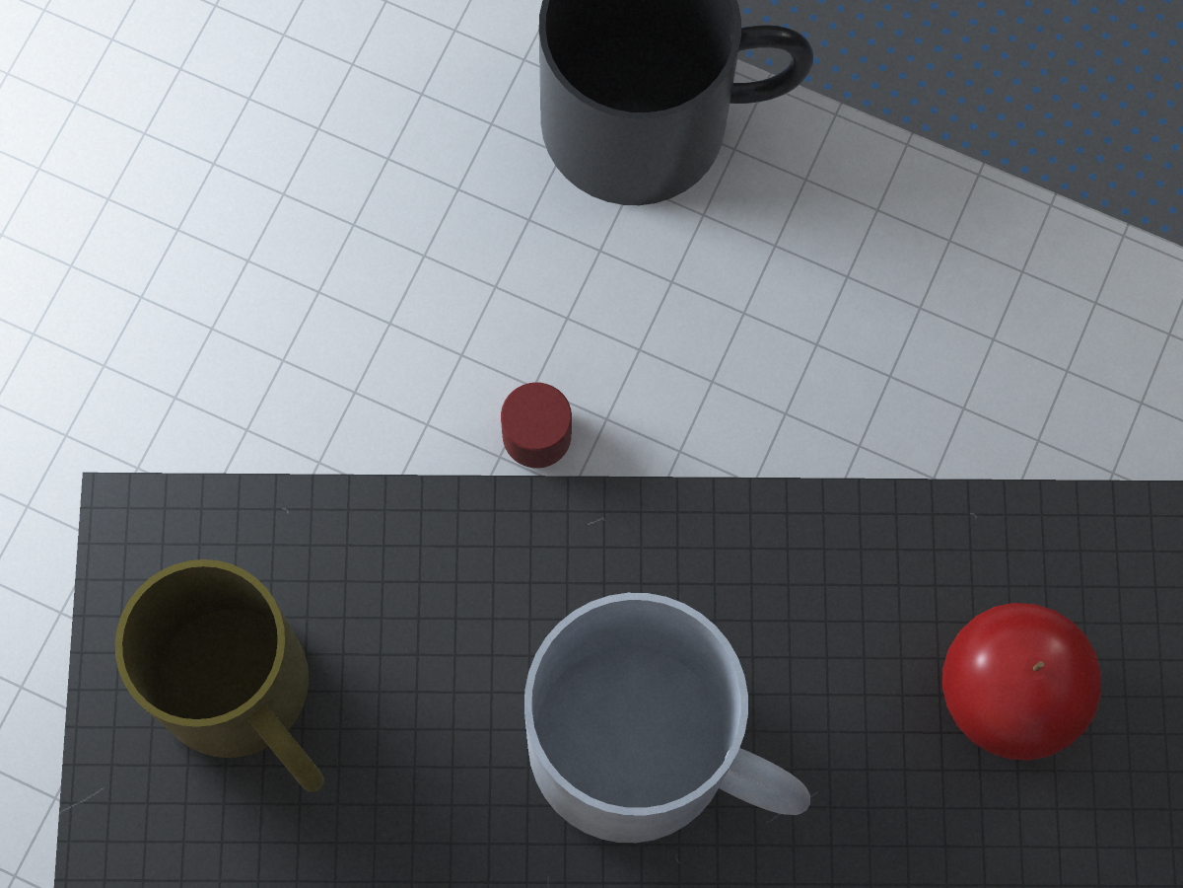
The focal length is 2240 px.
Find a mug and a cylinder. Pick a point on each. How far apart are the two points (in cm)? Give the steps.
Mug: pixel (216, 663), depth ≈ 100.5 cm
Cylinder: pixel (536, 424), depth ≈ 100.9 cm
Difference in the image plane ≈ 17.9 cm
Depth difference = 100.9 - 100.5 = 0.4 cm
Straight-line distance = sqrt(difference in the image plane^2 + depth difference^2) = sqrt(17.9^2 + 0.4^2) = 17.9 cm
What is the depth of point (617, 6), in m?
1.060
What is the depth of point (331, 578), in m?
1.020
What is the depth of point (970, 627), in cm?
97.3
